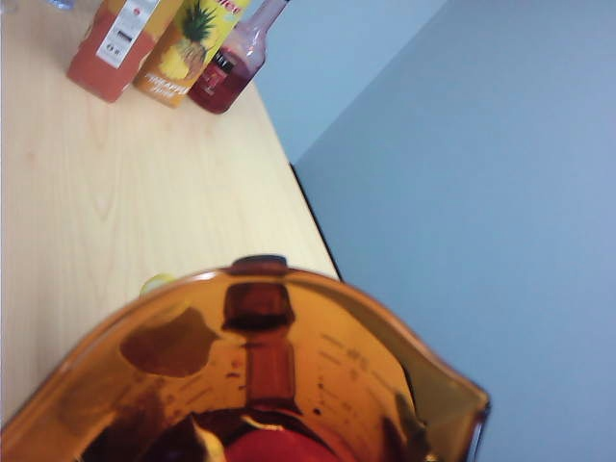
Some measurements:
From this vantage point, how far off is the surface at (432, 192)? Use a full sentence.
Along the camera's viewing axis, the surface at (432, 192) is 201.5 cm out.
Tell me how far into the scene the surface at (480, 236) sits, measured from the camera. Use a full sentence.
Along the camera's viewing axis, the surface at (480, 236) is 178.8 cm out.
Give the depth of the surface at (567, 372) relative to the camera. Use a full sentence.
The depth of the surface at (567, 372) is 143.2 cm.
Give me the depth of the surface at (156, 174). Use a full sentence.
From the viewpoint of this photo, the surface at (156, 174) is 58.0 cm away.
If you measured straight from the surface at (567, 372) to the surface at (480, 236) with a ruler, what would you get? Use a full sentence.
distance from the surface at (567, 372) to the surface at (480, 236) is roughly 58.4 cm
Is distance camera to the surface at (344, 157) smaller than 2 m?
No.
